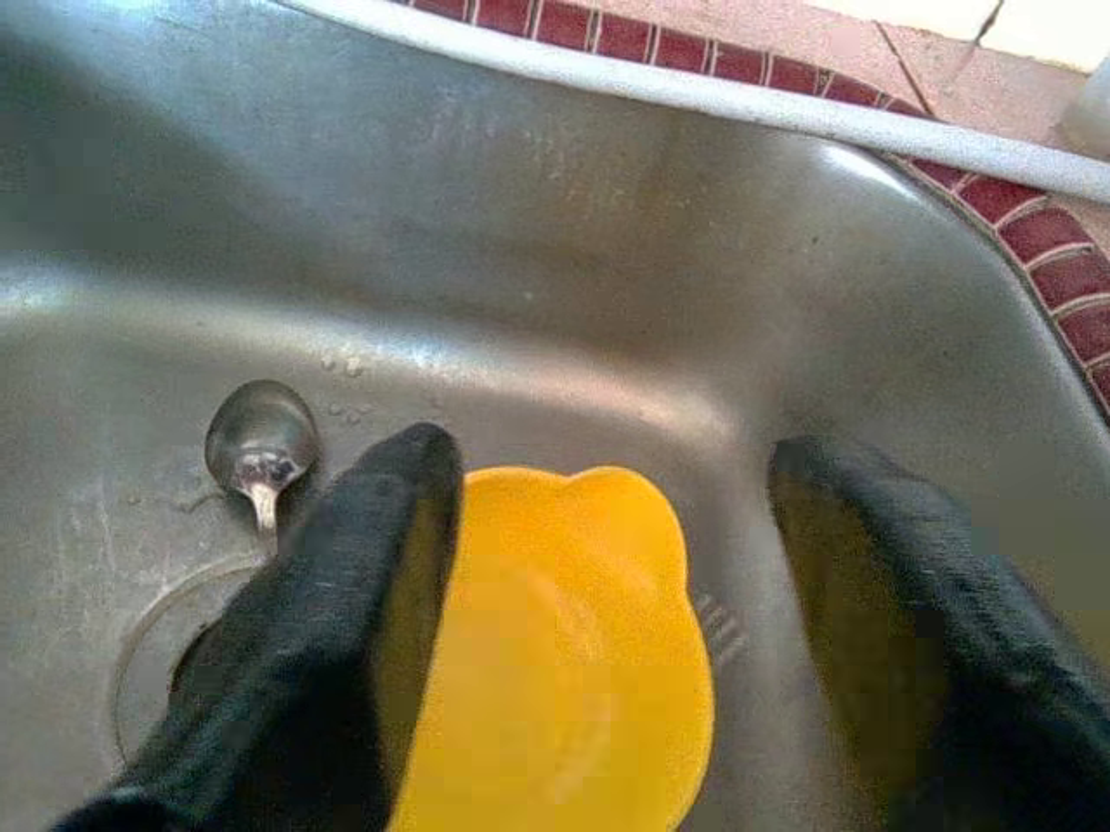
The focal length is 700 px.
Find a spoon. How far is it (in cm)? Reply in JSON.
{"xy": [261, 442], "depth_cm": 26.6}
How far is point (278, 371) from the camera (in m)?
0.29
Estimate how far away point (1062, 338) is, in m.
0.18
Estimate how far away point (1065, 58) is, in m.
0.28
